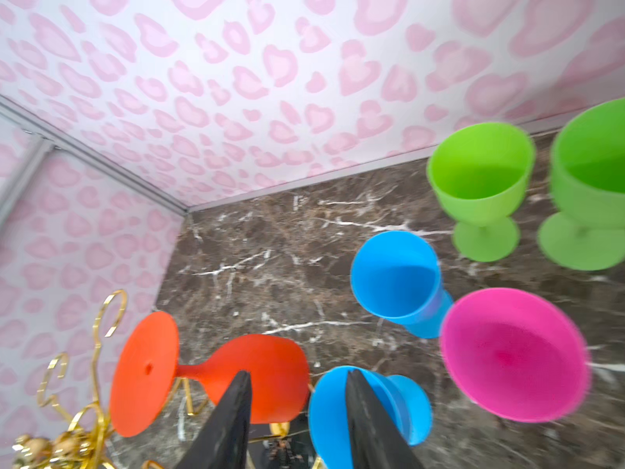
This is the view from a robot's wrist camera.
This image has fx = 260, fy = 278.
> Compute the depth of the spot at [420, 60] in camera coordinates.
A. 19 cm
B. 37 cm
B.
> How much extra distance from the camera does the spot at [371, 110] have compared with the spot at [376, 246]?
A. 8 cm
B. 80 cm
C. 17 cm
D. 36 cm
C.
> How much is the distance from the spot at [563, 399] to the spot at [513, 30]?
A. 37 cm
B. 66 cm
A.
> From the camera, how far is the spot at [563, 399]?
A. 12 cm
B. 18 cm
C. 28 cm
B.
